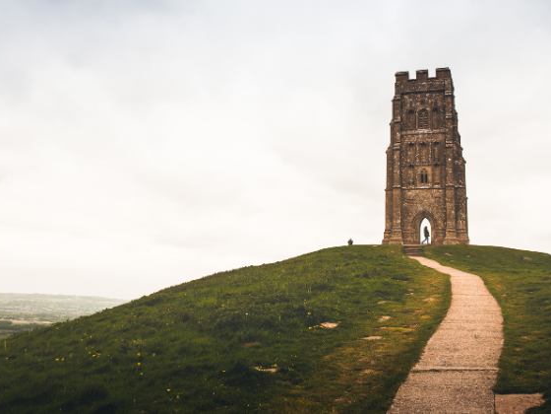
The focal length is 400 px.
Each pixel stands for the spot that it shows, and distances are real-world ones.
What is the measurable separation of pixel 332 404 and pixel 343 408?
1.23ft

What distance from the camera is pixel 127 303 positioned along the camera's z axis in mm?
24459

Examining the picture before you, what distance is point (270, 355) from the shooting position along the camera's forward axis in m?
13.2

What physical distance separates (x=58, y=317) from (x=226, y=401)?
7901 centimetres

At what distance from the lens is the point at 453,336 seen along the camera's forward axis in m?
13.7

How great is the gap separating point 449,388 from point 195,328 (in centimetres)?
1066

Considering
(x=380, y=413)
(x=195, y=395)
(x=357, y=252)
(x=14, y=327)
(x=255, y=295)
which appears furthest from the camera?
(x=14, y=327)

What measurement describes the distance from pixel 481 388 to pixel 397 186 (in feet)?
137

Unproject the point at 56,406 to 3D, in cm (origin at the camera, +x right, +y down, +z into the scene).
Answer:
(-551, 506, 1054)

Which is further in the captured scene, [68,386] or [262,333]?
[262,333]

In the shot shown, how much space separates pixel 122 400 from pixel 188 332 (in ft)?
19.7

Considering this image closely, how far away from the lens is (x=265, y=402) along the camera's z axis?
384 inches

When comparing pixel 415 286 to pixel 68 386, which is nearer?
pixel 68 386

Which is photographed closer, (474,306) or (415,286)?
(474,306)

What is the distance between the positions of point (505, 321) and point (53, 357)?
17.3 metres

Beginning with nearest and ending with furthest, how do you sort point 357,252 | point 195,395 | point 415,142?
point 195,395 < point 357,252 < point 415,142

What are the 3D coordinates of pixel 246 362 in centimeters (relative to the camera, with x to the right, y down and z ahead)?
(-86, 474, 1228)

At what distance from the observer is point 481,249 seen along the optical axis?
37882mm

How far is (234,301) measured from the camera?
21.0 metres

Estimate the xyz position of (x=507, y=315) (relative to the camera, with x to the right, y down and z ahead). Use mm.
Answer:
(9840, 4617, 16223)

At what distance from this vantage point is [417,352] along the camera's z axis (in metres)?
12.3

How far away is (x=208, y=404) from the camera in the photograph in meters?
9.79

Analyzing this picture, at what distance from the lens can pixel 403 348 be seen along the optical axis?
42.4 ft
